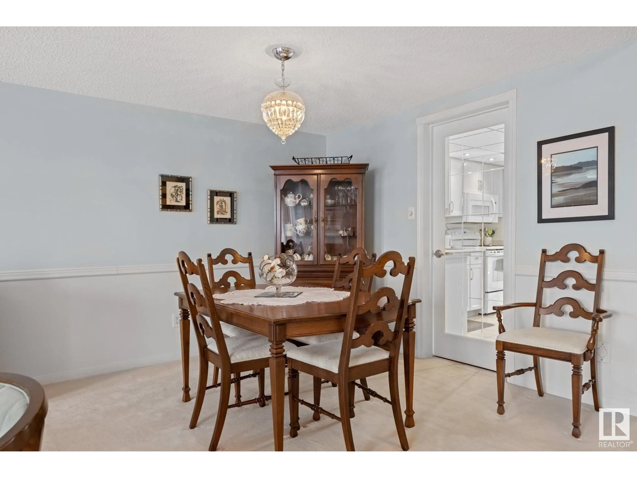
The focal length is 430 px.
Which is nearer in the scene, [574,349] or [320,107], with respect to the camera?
[574,349]

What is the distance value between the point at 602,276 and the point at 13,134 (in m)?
4.16

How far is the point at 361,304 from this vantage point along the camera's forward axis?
2023 millimetres

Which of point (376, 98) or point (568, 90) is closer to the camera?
point (568, 90)

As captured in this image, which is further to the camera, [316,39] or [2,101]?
[2,101]

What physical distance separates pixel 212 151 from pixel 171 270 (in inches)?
47.0

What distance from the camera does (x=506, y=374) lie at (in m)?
2.72

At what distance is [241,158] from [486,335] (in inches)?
110

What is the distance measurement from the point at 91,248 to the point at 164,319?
875 millimetres

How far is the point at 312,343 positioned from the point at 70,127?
257 centimetres

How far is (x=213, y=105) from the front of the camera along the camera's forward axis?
3.75m

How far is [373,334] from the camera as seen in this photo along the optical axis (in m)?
2.07

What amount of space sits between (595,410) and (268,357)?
2022 millimetres

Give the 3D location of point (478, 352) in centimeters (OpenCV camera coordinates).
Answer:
(132, 93, 354)

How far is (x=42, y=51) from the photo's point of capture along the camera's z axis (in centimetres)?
260

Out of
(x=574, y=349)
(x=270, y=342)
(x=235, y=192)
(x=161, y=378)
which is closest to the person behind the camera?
(x=270, y=342)

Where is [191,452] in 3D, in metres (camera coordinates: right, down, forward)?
(-0.61, 1.03, 2.06)

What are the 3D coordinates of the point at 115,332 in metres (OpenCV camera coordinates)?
(-1.69, 0.78, 3.58)

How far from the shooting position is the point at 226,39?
8.05 feet

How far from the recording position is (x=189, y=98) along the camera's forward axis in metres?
3.54

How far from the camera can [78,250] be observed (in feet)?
11.2

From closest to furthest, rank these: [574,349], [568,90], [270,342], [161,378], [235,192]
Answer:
[270,342]
[574,349]
[568,90]
[161,378]
[235,192]

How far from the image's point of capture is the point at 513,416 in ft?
8.38
